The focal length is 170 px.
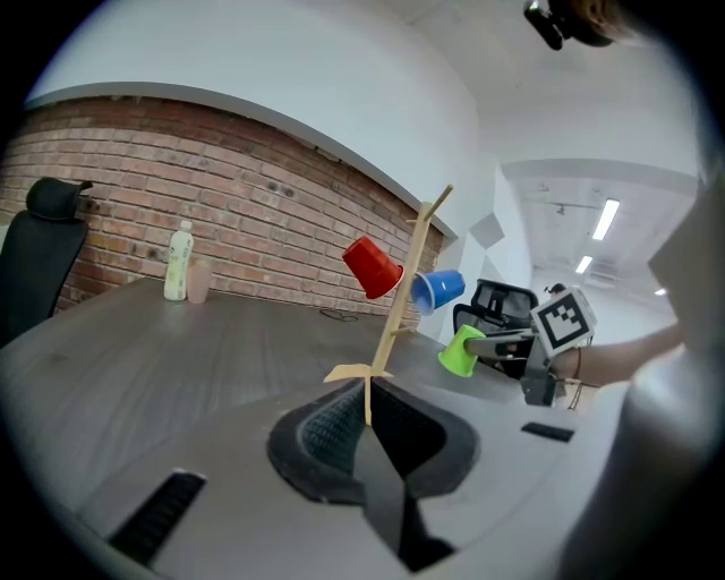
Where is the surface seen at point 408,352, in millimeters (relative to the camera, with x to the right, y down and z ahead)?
(146, 209, 534)

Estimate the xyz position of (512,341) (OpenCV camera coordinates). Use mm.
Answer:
(206, 72, 187)

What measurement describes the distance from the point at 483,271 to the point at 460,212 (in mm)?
750

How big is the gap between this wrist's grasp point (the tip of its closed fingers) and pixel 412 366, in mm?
391

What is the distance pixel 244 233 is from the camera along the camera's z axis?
555mm

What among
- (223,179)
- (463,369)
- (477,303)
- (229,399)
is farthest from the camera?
(477,303)

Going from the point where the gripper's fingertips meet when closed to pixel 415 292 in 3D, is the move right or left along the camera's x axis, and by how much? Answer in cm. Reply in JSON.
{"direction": "right", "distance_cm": 7.7}

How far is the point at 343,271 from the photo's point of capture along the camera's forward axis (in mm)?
827

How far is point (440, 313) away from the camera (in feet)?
3.719

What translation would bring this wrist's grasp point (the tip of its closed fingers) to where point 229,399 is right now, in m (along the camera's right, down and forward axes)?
(-0.184, 0.091, 0.057)

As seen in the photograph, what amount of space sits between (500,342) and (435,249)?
110.5 centimetres

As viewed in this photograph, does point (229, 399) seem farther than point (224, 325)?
No

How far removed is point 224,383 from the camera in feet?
0.615

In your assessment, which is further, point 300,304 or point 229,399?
point 300,304

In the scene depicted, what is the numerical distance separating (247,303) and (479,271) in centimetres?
158.0

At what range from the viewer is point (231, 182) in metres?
0.482

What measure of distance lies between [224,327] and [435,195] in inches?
44.35

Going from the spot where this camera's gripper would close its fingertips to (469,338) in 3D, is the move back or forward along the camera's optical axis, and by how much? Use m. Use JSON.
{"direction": "forward", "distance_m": 0.147}

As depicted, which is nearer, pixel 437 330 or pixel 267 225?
pixel 267 225

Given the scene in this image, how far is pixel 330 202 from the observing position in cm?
71.4

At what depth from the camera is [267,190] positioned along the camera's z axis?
22.20 inches

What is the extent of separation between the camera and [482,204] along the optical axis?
979 mm

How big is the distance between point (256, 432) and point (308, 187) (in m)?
0.798

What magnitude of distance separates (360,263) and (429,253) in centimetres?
107.2

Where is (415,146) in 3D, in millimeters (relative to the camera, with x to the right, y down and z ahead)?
(271, -758, 729)

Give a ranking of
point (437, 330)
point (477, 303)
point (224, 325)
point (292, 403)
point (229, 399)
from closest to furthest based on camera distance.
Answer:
1. point (292, 403)
2. point (229, 399)
3. point (224, 325)
4. point (477, 303)
5. point (437, 330)

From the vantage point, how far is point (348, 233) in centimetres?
79.8
